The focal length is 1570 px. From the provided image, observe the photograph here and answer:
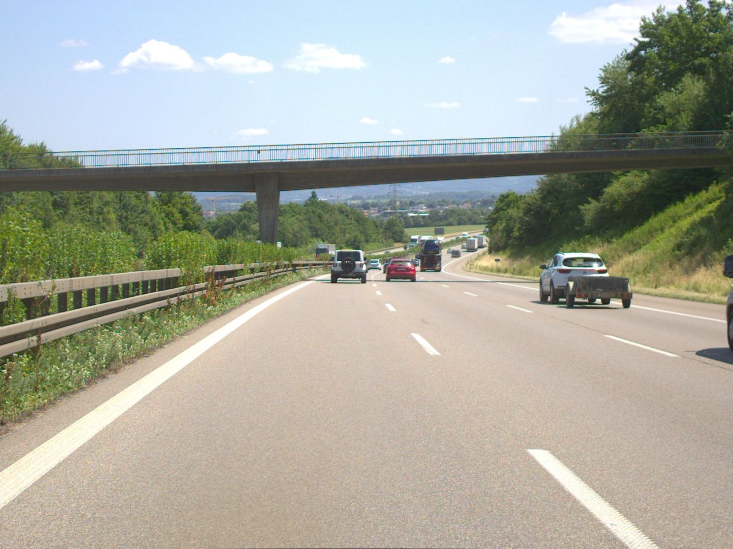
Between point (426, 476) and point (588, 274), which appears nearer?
point (426, 476)

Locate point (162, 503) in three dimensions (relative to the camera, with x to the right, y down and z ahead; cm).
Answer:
(-120, 134, 923)

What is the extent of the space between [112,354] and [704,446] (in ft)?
30.8

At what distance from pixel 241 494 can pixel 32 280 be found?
29.3 feet

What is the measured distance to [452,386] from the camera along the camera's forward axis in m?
17.4

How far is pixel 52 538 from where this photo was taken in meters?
8.14

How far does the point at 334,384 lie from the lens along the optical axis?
693 inches

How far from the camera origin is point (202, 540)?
8.21 metres

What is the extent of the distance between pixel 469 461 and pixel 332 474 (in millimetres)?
1288

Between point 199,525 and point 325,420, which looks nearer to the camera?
point 199,525

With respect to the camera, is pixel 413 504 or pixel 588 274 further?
pixel 588 274

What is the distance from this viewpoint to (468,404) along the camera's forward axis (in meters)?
15.4

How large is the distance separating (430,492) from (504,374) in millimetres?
9413

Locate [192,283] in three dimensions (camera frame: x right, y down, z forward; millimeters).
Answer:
(-3743, 205, 33647)

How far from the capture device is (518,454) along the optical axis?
11745 mm

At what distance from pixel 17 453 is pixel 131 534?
3403 mm

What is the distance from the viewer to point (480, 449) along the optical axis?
11993mm

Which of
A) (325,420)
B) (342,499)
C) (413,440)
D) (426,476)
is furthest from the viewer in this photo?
(325,420)

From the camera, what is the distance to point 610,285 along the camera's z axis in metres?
44.4

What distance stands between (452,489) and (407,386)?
24.2 feet

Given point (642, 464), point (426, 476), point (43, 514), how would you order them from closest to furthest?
1. point (43, 514)
2. point (426, 476)
3. point (642, 464)

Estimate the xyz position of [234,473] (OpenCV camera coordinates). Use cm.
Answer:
(-89, 134, 1061)

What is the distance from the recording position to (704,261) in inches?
2894
